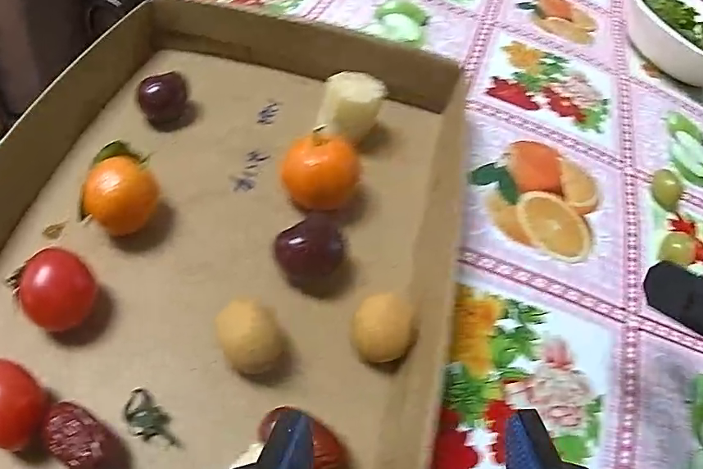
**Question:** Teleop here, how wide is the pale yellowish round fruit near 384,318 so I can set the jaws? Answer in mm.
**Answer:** 24

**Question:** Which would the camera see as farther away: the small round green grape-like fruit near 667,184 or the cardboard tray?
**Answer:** small round green grape-like fruit

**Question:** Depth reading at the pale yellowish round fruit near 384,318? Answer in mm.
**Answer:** 186

